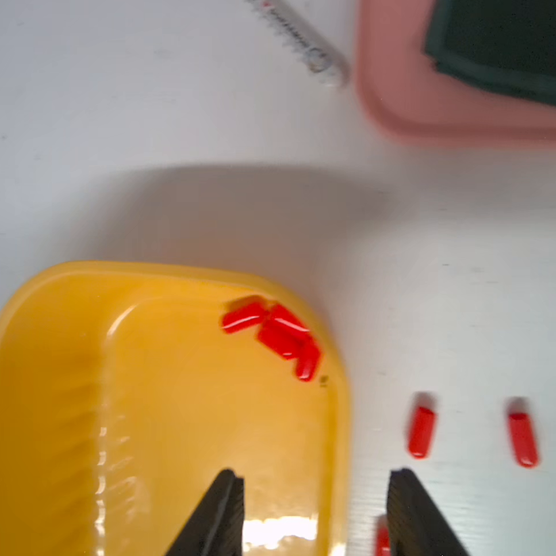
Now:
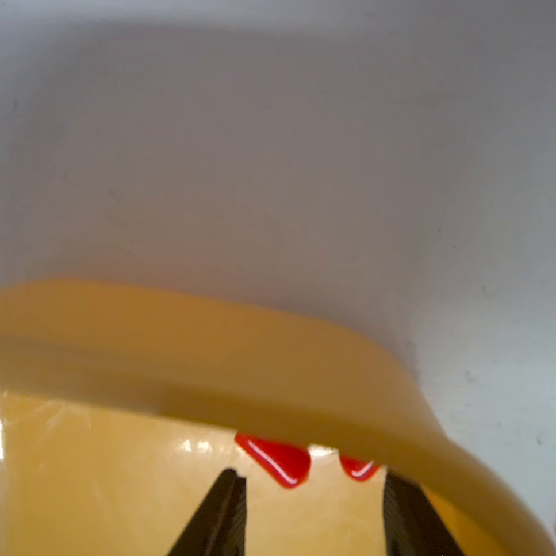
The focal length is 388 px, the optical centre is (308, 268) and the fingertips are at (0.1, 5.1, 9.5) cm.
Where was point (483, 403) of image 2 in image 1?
[354, 350]
